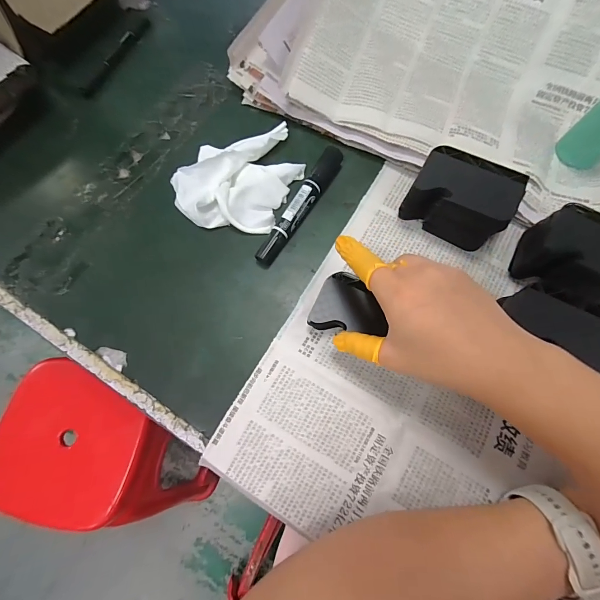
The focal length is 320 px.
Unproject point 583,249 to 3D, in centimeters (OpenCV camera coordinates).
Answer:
(22.7, -4.1, 26.0)

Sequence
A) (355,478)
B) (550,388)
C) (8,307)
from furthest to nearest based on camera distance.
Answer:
(8,307)
(355,478)
(550,388)

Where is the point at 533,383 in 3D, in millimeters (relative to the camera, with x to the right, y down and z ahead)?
(124, 44, 172)

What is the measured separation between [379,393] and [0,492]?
669 millimetres

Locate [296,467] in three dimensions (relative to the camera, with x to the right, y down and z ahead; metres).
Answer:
(-0.003, 0.135, 0.260)

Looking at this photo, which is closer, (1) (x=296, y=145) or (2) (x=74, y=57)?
(1) (x=296, y=145)

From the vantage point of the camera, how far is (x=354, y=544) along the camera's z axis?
0.199 metres

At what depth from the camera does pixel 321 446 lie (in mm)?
264

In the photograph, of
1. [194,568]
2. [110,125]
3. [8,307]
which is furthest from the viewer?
[194,568]

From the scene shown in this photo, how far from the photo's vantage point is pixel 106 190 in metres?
0.342

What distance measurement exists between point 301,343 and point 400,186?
194 millimetres

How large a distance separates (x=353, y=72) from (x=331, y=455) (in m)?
0.379

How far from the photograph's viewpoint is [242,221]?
32.3cm

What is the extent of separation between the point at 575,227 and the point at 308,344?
24.0cm

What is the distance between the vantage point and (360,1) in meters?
0.344

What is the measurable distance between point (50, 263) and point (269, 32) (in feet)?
1.046

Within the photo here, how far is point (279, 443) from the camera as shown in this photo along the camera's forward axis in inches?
10.47

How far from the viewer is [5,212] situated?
0.336m

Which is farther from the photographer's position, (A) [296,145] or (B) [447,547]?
(A) [296,145]

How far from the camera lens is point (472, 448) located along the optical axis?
258mm

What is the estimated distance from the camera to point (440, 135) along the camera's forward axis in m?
0.329

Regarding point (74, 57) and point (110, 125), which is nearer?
point (110, 125)

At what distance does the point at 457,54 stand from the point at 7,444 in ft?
2.830
